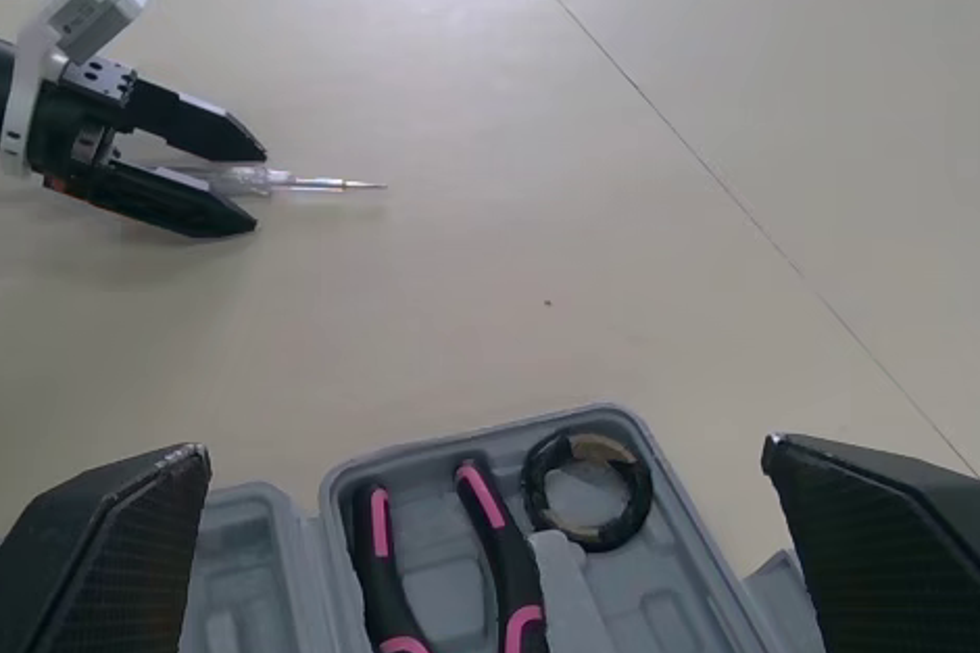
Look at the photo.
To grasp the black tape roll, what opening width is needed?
About 4.5 centimeters.
